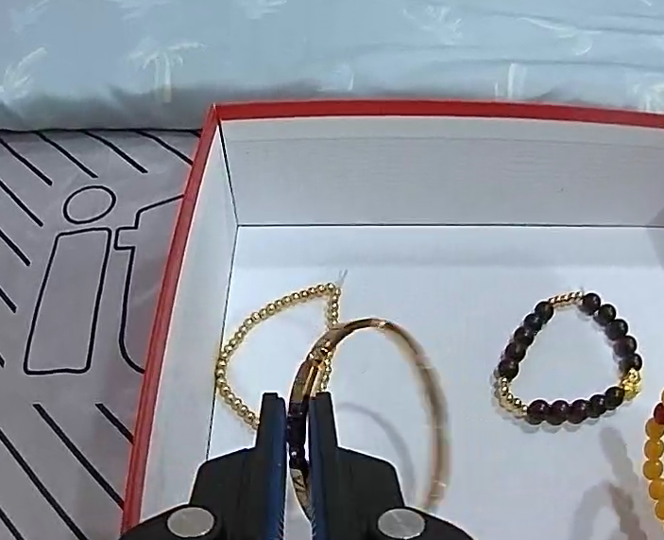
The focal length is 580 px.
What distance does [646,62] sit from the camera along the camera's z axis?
28.7 centimetres

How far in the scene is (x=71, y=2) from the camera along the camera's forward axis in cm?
32.7

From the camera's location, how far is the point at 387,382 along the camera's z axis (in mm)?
203

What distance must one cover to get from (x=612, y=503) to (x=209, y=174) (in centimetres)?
18.0

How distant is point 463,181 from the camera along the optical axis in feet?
0.76

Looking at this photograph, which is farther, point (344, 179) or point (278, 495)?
point (344, 179)

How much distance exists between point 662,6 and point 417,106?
29.2cm

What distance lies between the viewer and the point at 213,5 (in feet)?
1.03

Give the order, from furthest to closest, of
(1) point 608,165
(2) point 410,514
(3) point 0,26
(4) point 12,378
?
(3) point 0,26 → (1) point 608,165 → (4) point 12,378 → (2) point 410,514

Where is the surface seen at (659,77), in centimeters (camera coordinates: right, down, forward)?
(18.6, -10.6, 27.7)

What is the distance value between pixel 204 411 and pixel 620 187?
194mm

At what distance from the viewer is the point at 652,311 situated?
222 mm

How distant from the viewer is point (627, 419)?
0.628 feet

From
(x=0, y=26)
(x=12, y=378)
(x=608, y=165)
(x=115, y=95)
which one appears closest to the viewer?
(x=12, y=378)

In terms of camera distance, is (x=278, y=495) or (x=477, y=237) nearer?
(x=278, y=495)

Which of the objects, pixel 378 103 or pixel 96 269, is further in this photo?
pixel 96 269

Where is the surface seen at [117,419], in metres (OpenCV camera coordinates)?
(-0.076, 0.054, 0.193)

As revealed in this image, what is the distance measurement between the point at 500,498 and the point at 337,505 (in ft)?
0.38

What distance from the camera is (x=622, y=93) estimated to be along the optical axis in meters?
0.27

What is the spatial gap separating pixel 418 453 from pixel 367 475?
10.2 centimetres

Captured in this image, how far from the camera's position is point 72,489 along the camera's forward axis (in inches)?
6.88

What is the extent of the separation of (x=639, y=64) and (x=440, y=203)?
166mm

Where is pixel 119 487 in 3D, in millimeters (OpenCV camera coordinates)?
(-71, 74, 177)
